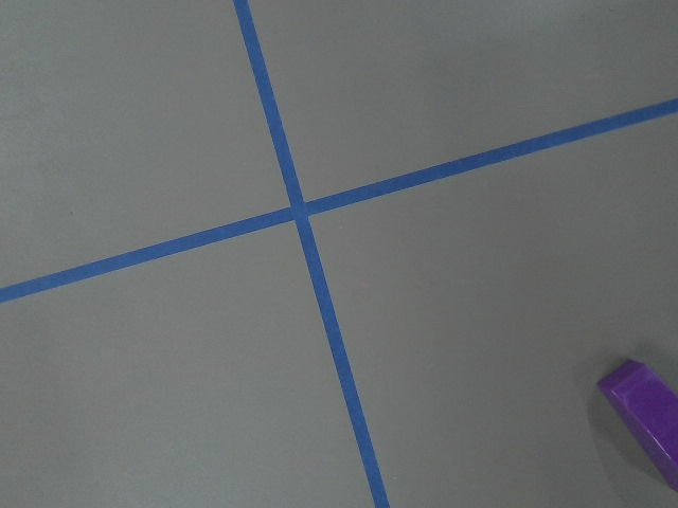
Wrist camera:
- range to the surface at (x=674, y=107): 0.358 m
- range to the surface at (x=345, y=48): 0.359 m
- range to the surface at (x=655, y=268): 0.359 m
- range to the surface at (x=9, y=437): 0.359 m
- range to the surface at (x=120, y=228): 0.359 m
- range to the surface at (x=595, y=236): 0.359 m
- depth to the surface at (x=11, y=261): 0.359 m
